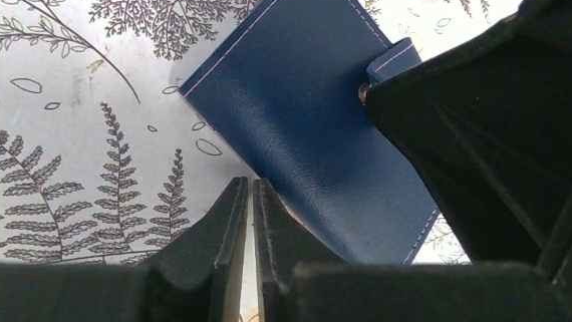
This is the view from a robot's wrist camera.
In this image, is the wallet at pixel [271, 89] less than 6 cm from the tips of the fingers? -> Yes.
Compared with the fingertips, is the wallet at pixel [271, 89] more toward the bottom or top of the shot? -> Top.
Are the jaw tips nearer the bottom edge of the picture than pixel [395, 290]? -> No.
